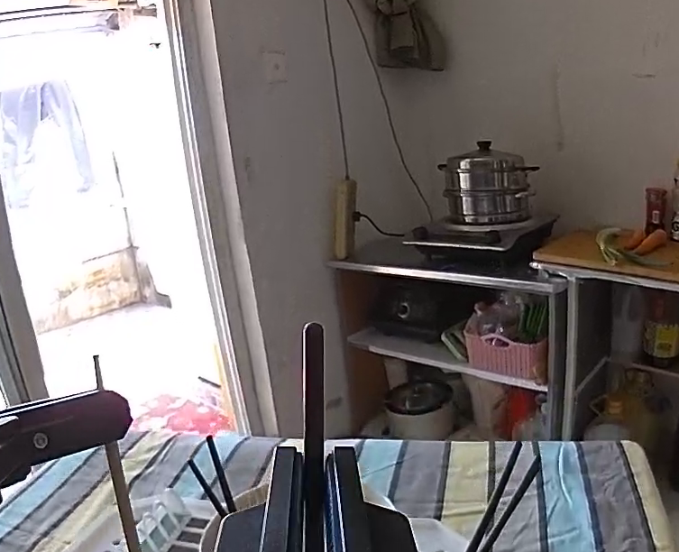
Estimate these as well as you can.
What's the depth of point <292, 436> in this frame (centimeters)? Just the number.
169

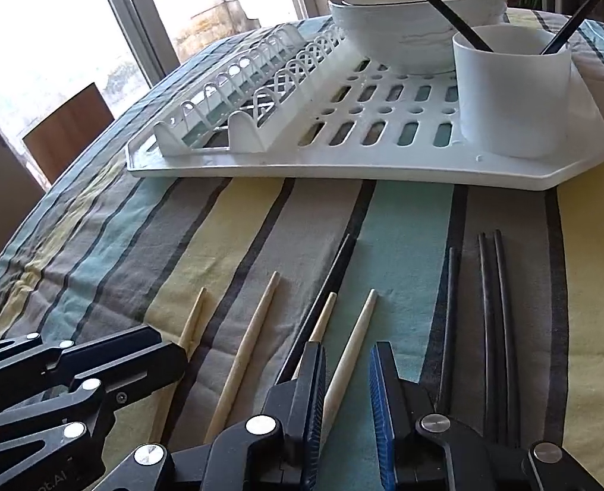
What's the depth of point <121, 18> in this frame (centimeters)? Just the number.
93

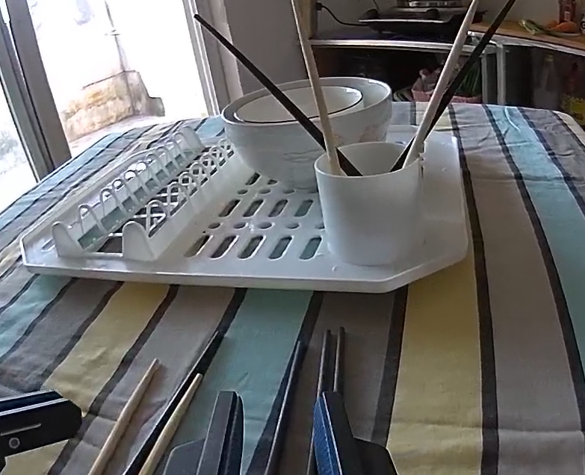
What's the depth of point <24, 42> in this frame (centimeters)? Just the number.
105

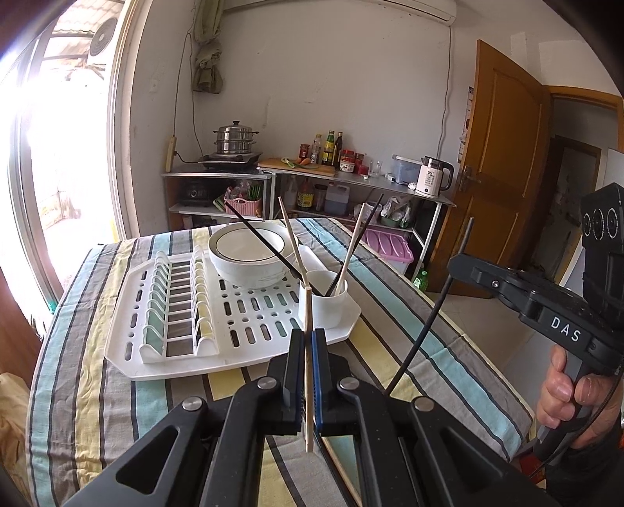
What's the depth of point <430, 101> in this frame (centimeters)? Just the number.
137

